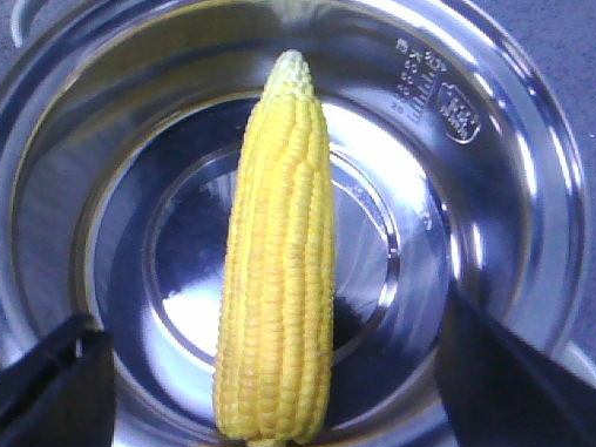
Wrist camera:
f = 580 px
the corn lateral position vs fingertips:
0.2 inches right
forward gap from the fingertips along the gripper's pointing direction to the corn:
4.0 inches
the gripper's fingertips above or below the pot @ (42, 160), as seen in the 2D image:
below
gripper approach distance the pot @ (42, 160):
5.4 inches
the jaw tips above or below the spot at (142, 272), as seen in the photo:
below
